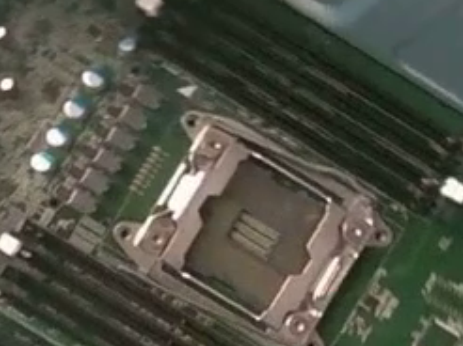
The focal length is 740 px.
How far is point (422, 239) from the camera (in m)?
0.323
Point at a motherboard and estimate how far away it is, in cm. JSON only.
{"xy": [191, 247], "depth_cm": 31.9}
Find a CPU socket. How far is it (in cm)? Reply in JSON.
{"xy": [253, 235], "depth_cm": 32.1}
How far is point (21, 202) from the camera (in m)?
0.322
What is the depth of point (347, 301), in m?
0.322
